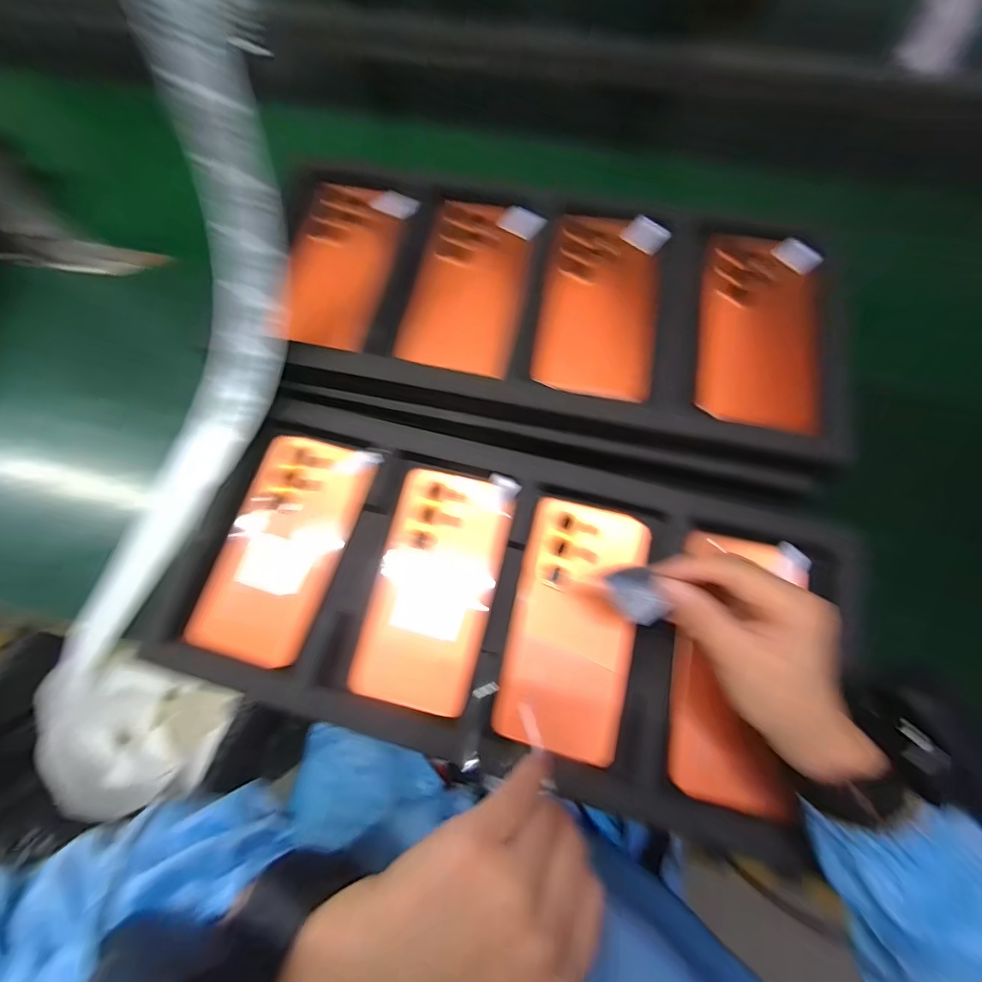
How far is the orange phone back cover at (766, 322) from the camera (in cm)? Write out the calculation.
Opposite edges: (766, 239), (755, 427)
True span: about 14.7 cm
Apparent span = sqrt((766 - 755)^2 + (427 - 239)^2) = 188 px
Focal length: about 430 px
Depth = focal length * true span / apparent span = 430 * 14.7 / 188 = 33.6 cm
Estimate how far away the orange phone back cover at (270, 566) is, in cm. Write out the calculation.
Opposite edges: (330, 442), (233, 659)
True span: about 18.3 cm
Apparent span = sqrt((330 - 233)^2 + (659 - 442)^2) = 238 px
Depth = focal length * true span / apparent span = 430 * 18.3 / 238 = 33.1 cm
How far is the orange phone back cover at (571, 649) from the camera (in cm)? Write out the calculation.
Opposite edges: (598, 507), (550, 752)
True span: about 17.8 cm
Apparent span = sqrt((598 - 550)^2 + (752 - 507)^2) = 250 px
Depth = focal length * true span / apparent span = 430 * 17.8 / 250 = 30.6 cm
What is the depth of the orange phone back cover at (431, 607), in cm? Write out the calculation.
Opposite edges: (464, 474), (400, 707)
True span: about 17.9 cm
Apparent span = sqrt((464 - 400)^2 + (707 - 474)^2) = 242 px
Depth = focal length * true span / apparent span = 430 * 17.9 / 242 = 31.8 cm
